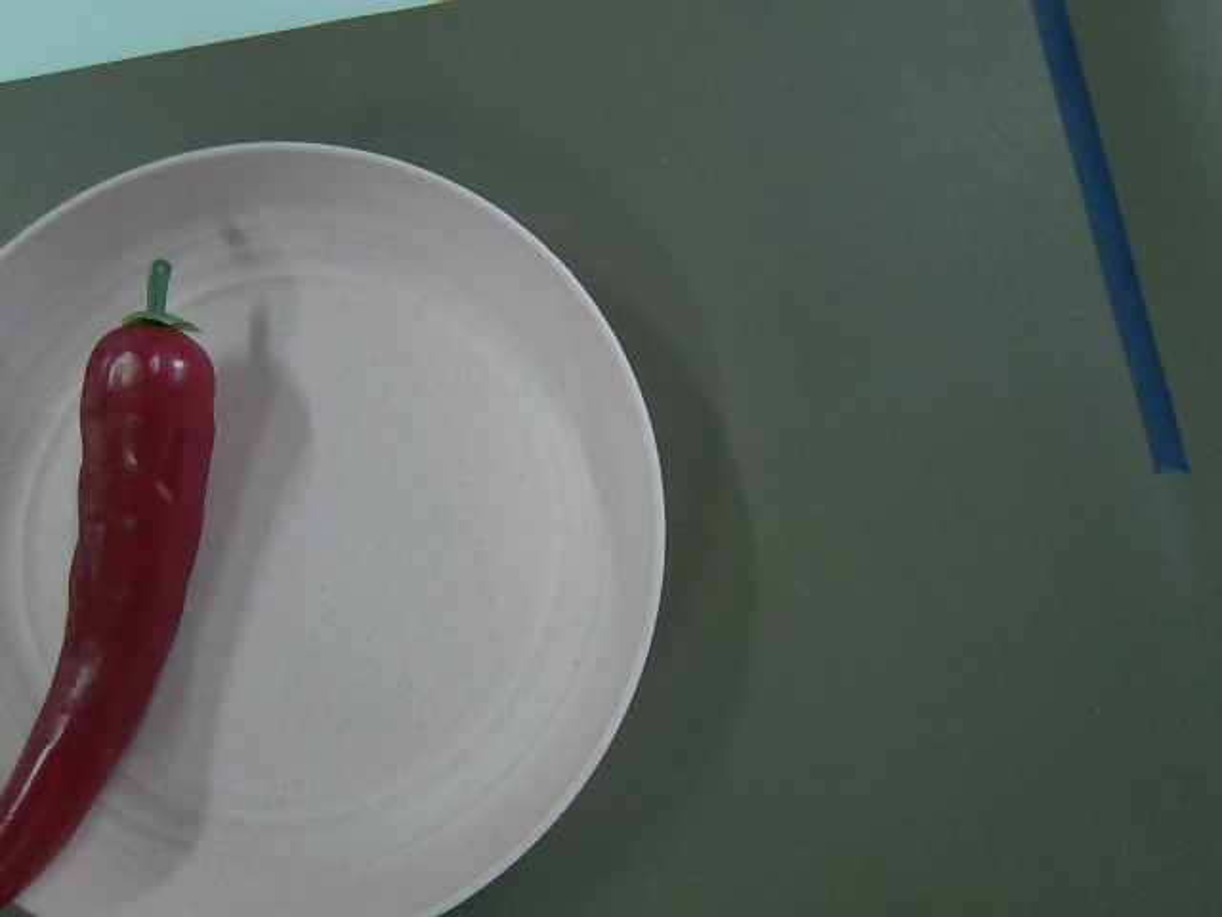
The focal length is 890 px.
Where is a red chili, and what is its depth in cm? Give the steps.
Pixel: (126, 575)
Endpoints: (65, 845), (170, 315)
Span in the image = √((170 - 65)² + (845 - 315)²) = 540 px
Physical span ≈ 14.8 cm
Depth = focal length · physical span / span in the image = 890 · 14.8 / 540 = 24.4 cm
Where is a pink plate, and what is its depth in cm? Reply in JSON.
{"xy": [442, 575], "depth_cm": 26.3}
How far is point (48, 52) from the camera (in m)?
0.301
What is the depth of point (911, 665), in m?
0.263
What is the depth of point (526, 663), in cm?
25.7
